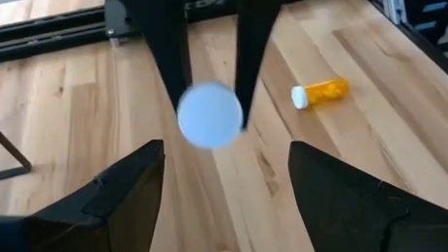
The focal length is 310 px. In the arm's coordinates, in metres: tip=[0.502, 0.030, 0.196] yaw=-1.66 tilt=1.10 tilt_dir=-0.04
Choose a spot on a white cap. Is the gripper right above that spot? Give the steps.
White cap: at (209, 114)
Where the gripper would land: below the picture
Offset right in the picture: about -0.008 m
Offset up in the picture: about 0.017 m
Picture right, in the arm's axes = (cos(yaw), sin(yaw)) = (cos(-1.66), sin(-1.66)) = (-0.089, -0.996)
Picture up, in the arm's axes = (-sin(yaw), cos(yaw)) = (0.996, -0.089)
Move = offset right * picture right + offset up * picture up = -0.008 * (-0.089, -0.996) + 0.017 * (0.996, -0.089) = (0.018, 0.006) m
New position = tip + move = (0.502, 0.030) + (0.018, 0.006) = (0.520, 0.036) m
Length of the move = sqrt(0.018^2 + 0.006^2) = 0.019 m
Lined up (within 0.02 m)? 0.019 < 0.02, so yes
